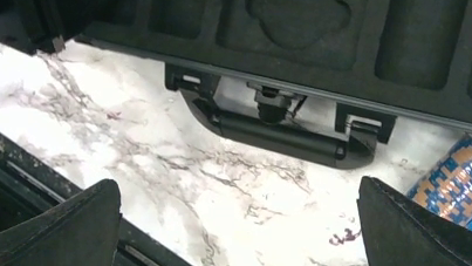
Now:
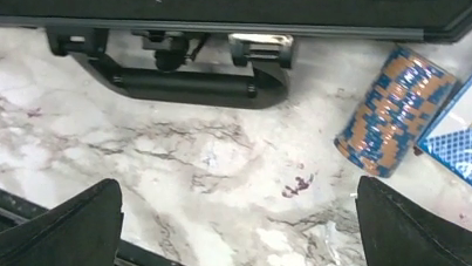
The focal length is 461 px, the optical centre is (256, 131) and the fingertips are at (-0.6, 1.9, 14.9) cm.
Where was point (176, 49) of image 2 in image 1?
[283, 106]
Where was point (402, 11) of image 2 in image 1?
out of view
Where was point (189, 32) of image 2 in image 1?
[300, 94]
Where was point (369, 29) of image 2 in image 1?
[467, 125]
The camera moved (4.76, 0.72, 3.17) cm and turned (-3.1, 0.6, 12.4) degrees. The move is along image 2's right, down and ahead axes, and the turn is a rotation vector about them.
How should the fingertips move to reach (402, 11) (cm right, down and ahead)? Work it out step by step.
Match in image 1: out of view, so can't triangulate
Estimated depth ≈ 21.9 cm
Right of the camera = (x − centre x) × depth ÷ focal length = (402 − 256) × 21.9 ÷ 461 = 6.9 cm
Down from the camera = (y − centre y) × depth ÷ focal length = (11 − 131) × 21.9 ÷ 461 = -5.7 cm
Offset = (right, down, depth) − fingertips = (6.9, -5.7, 21.9) − (-0.6, 1.9, 14.9) = (7.5, -7.6, 7.0) cm
Between the fingers? no
